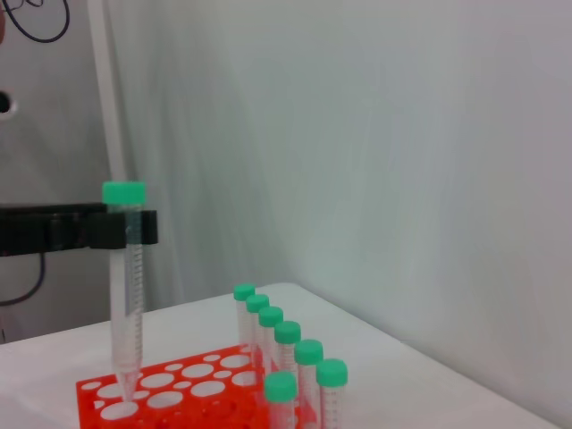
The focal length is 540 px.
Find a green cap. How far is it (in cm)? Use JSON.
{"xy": [279, 383], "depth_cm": 33.2}
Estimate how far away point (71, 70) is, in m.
1.621
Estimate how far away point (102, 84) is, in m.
1.637
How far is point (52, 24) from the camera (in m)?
1.581
